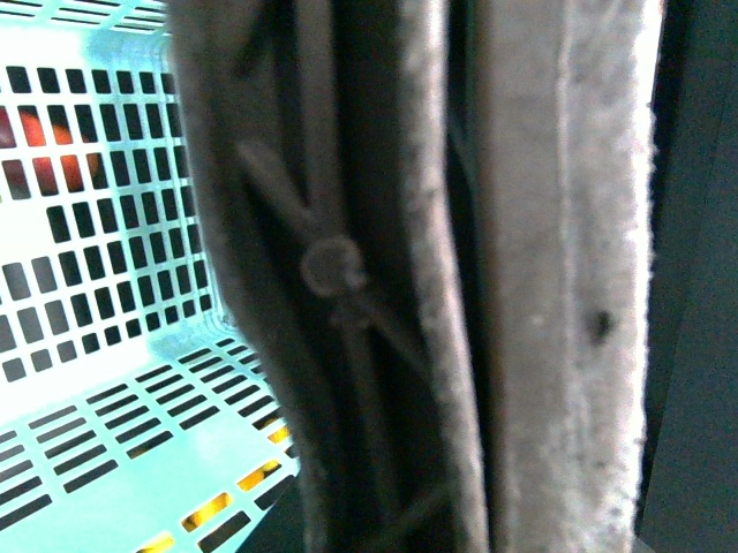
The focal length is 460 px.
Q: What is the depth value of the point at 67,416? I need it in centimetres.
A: 26.3 cm
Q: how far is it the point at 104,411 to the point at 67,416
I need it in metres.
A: 0.020 m
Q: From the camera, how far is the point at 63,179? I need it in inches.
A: 10.3 in
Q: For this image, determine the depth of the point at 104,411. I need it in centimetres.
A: 26.6 cm
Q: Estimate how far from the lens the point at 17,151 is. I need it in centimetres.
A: 24.4 cm
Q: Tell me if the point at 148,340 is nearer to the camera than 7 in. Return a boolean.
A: False
